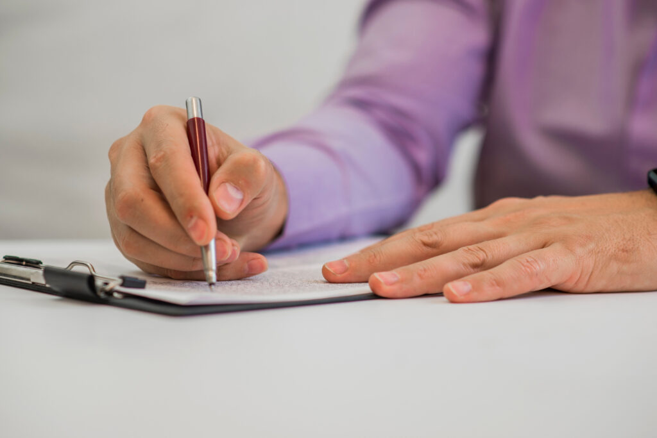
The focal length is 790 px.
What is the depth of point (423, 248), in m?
0.60
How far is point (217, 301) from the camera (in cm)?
46.6
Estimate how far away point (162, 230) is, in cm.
52.2
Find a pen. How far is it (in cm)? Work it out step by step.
Position in the image: (203, 174)
Endpoints: (194, 97), (211, 289)
Apparent span = √((211 - 194)² + (289 - 97)²) = 193 px
Actual span ≈ 13.2 cm
Depth = focal length × actual span / apparent span = 790 × 13.2 / 193 = 54.0 cm
